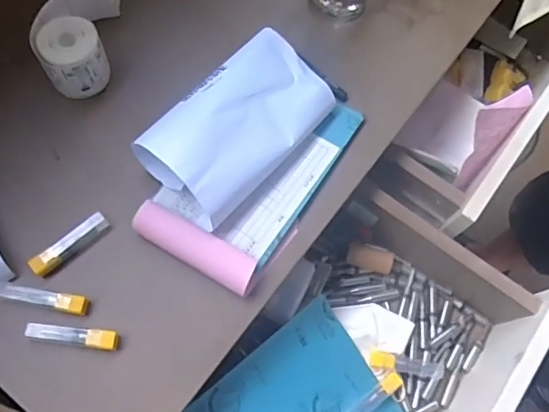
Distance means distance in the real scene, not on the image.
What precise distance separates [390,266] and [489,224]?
0.731 meters

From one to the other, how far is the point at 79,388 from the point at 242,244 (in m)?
0.209

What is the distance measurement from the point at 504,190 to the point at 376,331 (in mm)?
846

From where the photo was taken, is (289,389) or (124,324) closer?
(124,324)

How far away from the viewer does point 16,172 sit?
0.568 metres

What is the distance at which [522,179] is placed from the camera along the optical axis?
1372 mm

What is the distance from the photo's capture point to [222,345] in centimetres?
52.1

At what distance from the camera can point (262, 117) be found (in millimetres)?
557

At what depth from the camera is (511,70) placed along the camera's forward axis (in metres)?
0.777

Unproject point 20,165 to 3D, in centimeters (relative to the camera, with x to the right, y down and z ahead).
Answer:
(-28.2, -4.5, 57.2)

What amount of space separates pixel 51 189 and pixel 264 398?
0.330 metres

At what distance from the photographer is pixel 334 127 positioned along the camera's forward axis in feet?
1.995

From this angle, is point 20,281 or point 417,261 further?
point 417,261

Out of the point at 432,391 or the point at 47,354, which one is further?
the point at 432,391

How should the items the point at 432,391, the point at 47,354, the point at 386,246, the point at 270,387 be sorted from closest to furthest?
1. the point at 47,354
2. the point at 270,387
3. the point at 432,391
4. the point at 386,246

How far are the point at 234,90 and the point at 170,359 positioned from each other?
0.284 meters

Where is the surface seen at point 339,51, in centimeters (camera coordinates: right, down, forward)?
(7.9, -18.7, 63.7)

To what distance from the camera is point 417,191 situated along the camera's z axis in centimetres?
68.2

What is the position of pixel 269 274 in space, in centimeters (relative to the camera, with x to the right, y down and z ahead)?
(-0.6, 7.1, 54.6)

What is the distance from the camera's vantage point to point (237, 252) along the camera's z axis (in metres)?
0.533

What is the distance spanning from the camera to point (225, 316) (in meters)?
0.528

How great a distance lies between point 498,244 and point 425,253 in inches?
27.53

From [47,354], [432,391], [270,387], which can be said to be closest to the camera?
[47,354]
